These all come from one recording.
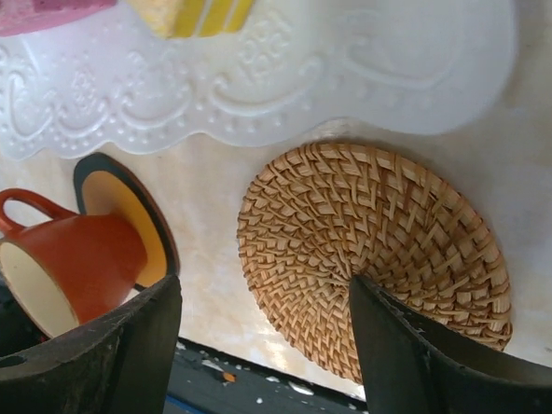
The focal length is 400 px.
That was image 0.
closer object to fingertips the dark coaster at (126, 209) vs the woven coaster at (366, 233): woven coaster
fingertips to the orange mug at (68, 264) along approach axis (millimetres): 24
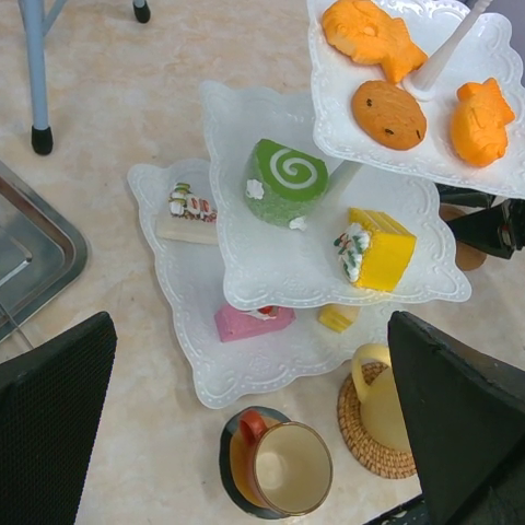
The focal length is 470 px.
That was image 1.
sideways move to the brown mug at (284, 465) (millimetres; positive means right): +25
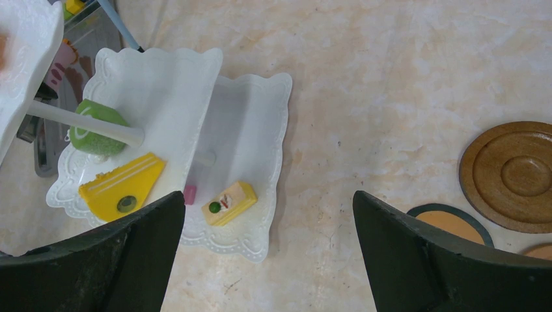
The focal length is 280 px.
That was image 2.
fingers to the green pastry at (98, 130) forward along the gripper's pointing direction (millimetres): 109
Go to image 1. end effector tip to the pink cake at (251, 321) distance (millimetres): 270
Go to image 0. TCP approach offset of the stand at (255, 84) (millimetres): 35
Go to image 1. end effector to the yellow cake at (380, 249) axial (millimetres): 131
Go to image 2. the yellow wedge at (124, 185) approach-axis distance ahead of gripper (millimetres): 67
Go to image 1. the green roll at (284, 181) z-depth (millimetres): 328
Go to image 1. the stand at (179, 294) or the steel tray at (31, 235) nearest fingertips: stand
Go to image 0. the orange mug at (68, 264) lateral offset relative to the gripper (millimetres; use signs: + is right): -91
